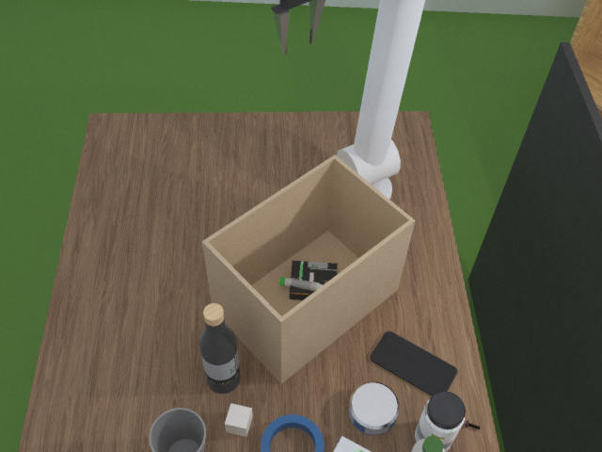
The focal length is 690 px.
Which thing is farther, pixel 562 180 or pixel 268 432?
pixel 562 180

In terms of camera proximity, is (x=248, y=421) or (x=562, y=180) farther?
(x=562, y=180)

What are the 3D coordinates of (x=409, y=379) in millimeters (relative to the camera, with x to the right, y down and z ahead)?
(193, 273, 1230)

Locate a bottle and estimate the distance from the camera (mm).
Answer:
(219, 351), 1099 mm

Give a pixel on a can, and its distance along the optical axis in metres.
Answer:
[373,408], 1.169 metres

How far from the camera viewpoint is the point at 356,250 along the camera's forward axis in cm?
138.2

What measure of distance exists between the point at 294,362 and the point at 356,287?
0.554ft

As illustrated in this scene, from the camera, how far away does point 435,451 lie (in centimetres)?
103.3

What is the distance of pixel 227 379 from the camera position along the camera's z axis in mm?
1176

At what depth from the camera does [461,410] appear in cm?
107.4

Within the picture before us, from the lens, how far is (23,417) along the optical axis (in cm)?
197.2

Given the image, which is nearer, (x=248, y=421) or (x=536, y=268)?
(x=248, y=421)

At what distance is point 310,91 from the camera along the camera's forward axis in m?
2.822

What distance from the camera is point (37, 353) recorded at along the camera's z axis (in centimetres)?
209.3

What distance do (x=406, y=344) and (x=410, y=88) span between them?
5.837 feet

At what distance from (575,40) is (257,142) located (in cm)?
91.5

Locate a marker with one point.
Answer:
(300, 283)

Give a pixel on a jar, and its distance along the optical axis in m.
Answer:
(441, 418), 1.065 m

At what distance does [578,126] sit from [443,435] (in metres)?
0.738

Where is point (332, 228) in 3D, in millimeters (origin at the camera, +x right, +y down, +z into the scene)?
(64, 5, 1413)

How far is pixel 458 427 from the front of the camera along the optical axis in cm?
107.6
